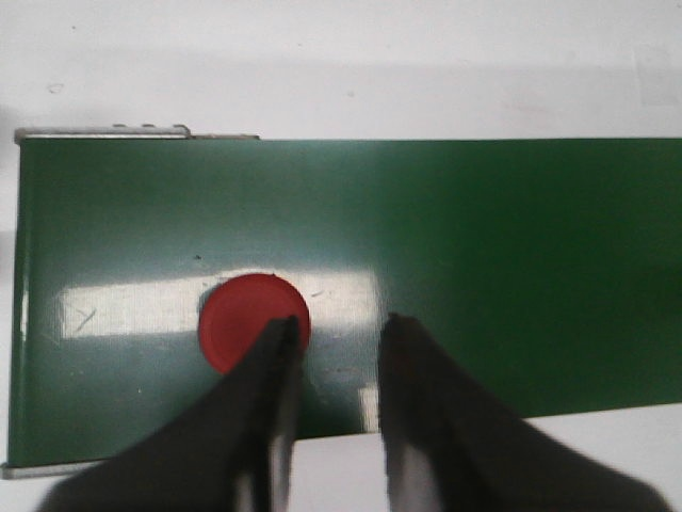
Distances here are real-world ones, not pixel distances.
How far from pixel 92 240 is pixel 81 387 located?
0.065 m

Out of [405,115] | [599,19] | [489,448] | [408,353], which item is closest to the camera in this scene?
[489,448]

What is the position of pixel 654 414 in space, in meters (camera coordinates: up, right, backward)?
(-0.120, 0.207, -0.348)

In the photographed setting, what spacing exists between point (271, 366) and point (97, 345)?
0.169 metres

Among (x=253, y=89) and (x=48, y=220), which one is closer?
(x=48, y=220)

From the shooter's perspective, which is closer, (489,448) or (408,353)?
(489,448)

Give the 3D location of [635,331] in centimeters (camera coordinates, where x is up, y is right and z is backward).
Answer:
(-5.2, 15.5, -27.7)

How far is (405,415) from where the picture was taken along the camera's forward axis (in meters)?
0.096

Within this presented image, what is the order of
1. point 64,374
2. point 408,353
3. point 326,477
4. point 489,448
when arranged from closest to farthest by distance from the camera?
1. point 489,448
2. point 408,353
3. point 64,374
4. point 326,477

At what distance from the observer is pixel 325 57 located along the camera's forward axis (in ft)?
1.122

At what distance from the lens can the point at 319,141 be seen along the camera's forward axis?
26.4 centimetres

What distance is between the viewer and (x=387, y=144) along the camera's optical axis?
0.270m

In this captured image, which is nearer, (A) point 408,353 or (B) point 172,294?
(A) point 408,353

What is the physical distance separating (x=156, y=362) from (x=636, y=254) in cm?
25.1

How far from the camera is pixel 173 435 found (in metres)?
0.072

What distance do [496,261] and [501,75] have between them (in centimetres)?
15.4

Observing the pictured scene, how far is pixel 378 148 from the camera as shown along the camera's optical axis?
0.269 m

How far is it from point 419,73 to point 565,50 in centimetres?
10.9

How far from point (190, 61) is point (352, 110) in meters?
0.105

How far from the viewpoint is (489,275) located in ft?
0.883

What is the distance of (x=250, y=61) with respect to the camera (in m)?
0.334

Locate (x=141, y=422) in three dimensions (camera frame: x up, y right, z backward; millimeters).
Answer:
(-84, -89, -233)

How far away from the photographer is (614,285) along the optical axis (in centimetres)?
27.9
